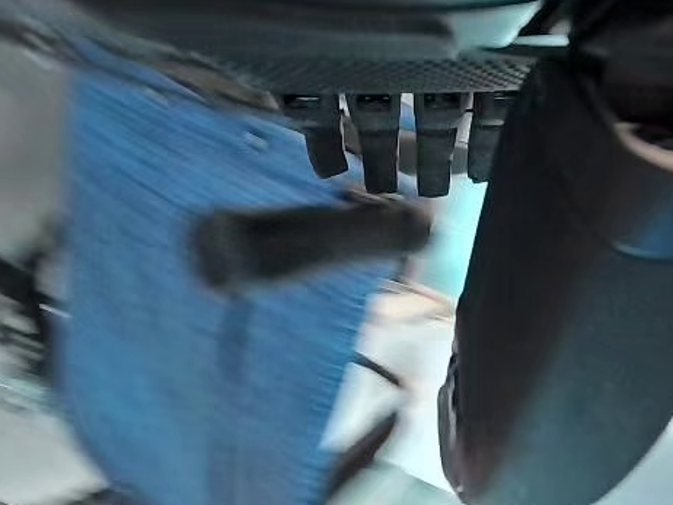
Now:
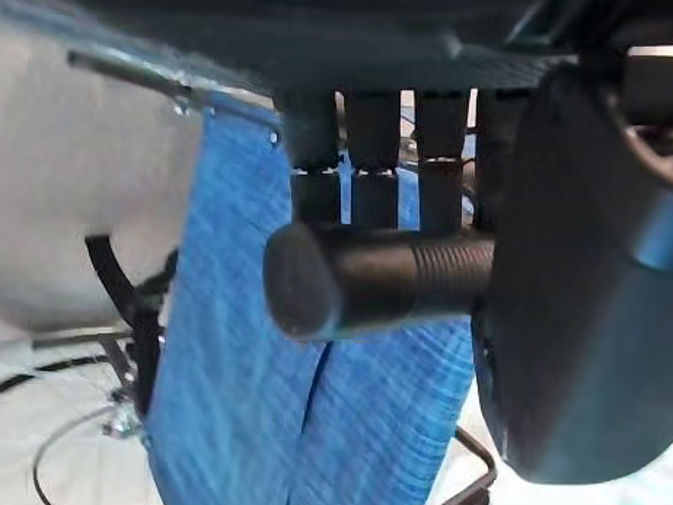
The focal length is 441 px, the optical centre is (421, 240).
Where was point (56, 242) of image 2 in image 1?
out of view
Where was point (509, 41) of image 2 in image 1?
on the gripper
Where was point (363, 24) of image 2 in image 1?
on the gripper
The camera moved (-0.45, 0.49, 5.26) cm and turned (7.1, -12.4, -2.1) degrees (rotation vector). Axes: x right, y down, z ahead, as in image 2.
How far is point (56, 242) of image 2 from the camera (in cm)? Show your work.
Same point in image 1: out of view, so can't triangulate
Estimated depth ≈ 68.7 cm
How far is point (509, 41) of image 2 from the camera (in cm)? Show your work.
Same point in image 1: it moves with the camera, so can't triangulate
Estimated depth ≈ 6.0 cm
